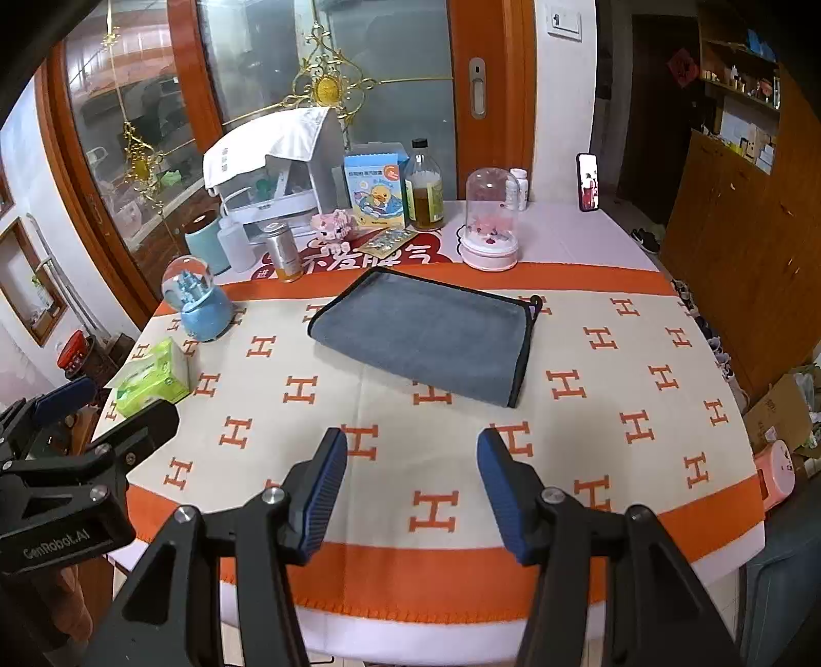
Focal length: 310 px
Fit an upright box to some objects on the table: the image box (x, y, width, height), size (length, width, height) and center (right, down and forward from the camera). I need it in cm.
gray towel: [308, 267, 234, 140], [28.9, 18.2, 2.8], [2.3, -1.4, 43.7] cm

